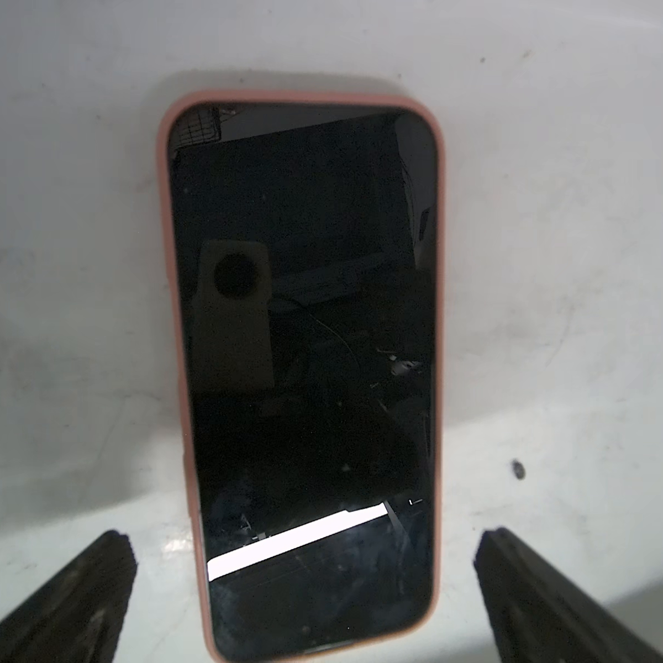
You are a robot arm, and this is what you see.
gripper cam: up or down to line up with the phone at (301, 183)? Answer in a sentence.
Head up to aim at the phone.
Going 2.1 cm along the direction the fingers point: short of the phone still?
yes
